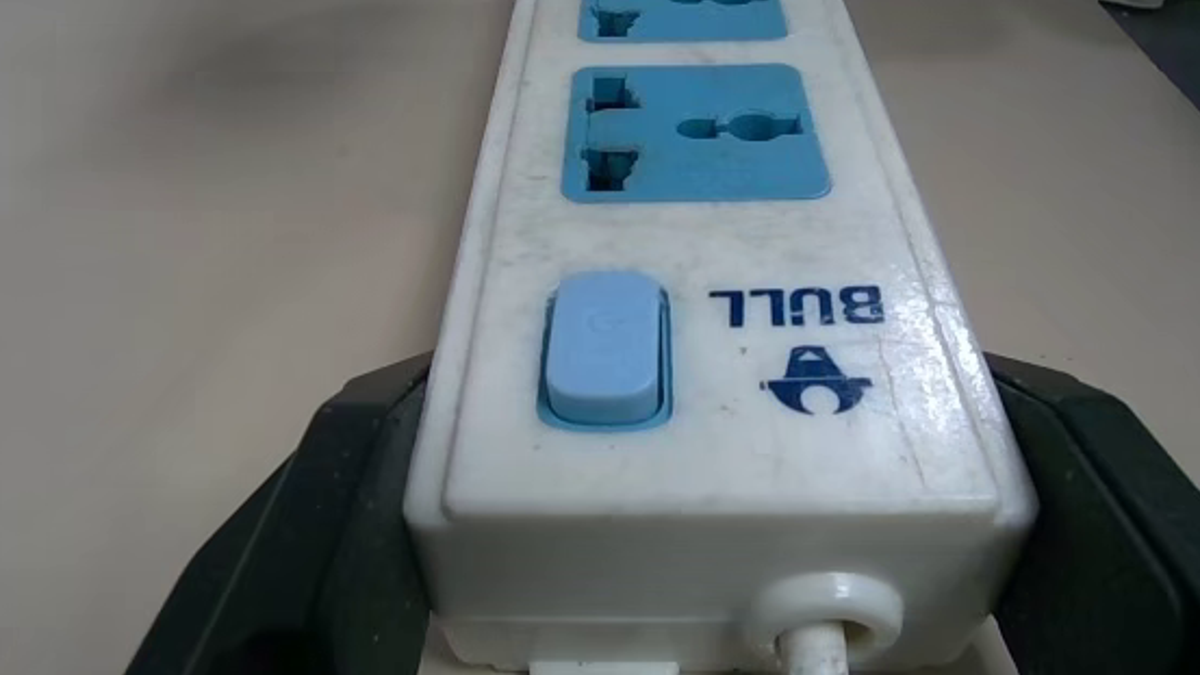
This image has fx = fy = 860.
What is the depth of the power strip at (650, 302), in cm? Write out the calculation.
Physical size ≈ 6.0 cm
Opposite edges: (430, 380), (920, 208)
Size in the image = √((920 − 430)² + (380 − 208)²) = 519 px
Distance = focal length × physical size / size in the image = 860 × 6.0 / 519 = 9.9 cm
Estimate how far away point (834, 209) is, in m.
0.102
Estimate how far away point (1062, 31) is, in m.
0.197
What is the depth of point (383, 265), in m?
0.147
